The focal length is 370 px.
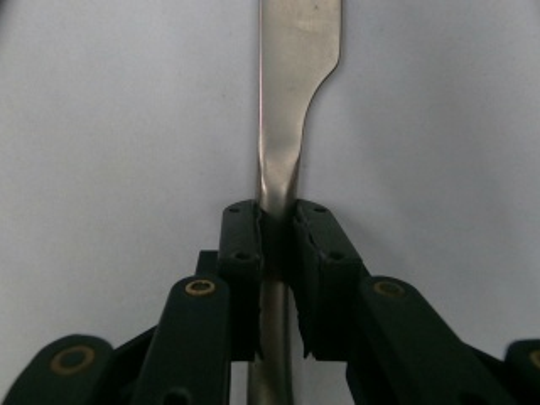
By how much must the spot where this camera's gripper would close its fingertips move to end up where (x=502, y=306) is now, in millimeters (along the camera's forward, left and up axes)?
(2, -70, -24)

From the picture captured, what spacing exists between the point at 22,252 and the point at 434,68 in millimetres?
126

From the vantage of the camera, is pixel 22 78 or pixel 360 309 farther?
pixel 22 78

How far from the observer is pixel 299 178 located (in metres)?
0.10

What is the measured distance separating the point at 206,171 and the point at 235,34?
3.6 cm

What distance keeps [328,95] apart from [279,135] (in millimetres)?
17

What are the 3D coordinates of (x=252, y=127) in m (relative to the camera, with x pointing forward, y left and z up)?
(0.099, 0.005, 0.020)

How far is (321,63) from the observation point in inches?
3.81

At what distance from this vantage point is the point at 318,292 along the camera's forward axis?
0.07m

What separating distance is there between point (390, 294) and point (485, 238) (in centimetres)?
5.9

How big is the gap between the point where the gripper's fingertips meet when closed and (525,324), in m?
0.08

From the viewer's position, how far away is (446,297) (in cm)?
11.3

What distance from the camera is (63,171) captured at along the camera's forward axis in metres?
0.10

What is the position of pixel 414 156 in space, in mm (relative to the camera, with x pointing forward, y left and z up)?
(104, -39, 13)

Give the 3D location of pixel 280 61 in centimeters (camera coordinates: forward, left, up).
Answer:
(9.6, -0.3, 3.7)

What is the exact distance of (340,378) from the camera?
0.352 ft

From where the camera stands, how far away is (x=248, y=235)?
7.7 cm

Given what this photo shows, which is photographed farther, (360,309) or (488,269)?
(488,269)

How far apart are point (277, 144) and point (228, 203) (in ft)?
0.07

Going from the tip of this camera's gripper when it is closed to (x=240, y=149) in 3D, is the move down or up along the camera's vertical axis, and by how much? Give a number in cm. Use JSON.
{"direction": "up", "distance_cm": 2.1}

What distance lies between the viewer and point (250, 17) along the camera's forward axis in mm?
93

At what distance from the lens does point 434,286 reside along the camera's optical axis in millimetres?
112

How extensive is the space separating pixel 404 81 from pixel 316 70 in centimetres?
2.3

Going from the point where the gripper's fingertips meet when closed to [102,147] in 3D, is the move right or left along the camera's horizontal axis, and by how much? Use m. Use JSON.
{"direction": "left", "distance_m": 0.045}

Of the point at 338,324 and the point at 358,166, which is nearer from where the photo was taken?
the point at 338,324
